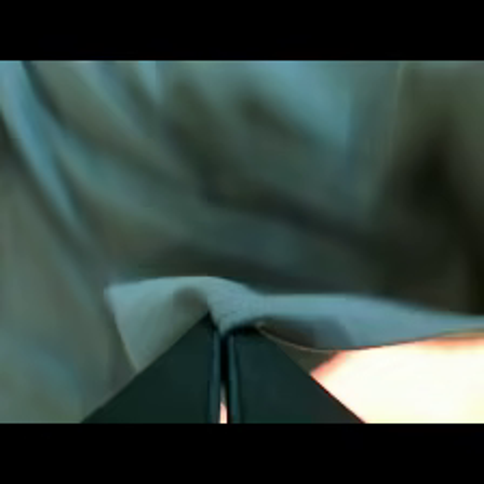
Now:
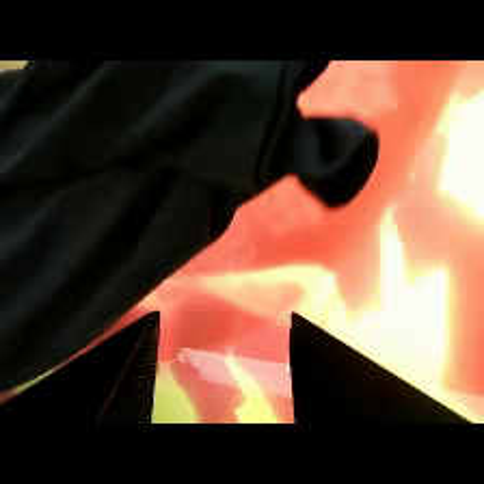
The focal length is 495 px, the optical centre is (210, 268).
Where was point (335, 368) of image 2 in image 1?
on the gripper
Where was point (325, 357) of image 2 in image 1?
on the gripper
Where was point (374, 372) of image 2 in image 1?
on the gripper
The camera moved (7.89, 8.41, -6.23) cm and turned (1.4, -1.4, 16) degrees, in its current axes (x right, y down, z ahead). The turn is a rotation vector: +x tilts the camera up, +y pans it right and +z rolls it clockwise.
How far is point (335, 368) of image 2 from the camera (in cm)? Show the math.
In image 1: it moves with the camera, so can't triangulate
Estimated depth ~ 12.2 cm
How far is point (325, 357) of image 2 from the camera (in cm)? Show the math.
In image 1: it moves with the camera, so can't triangulate
Estimated depth ~ 12.9 cm
